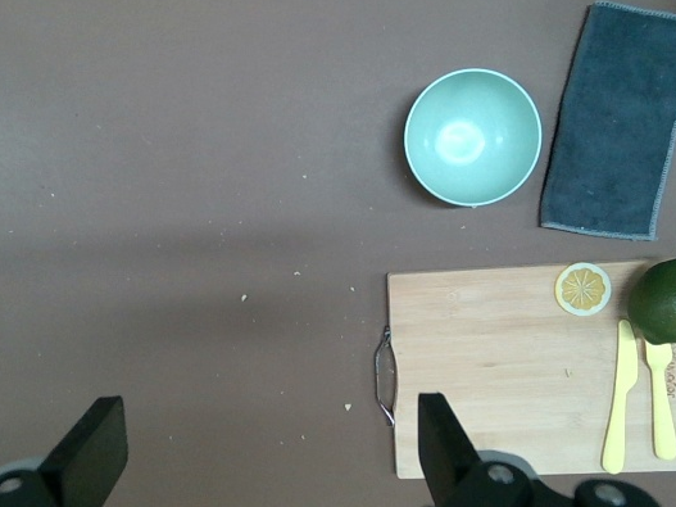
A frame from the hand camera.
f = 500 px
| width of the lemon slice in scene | 0.06 meters |
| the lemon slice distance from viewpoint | 0.53 meters |
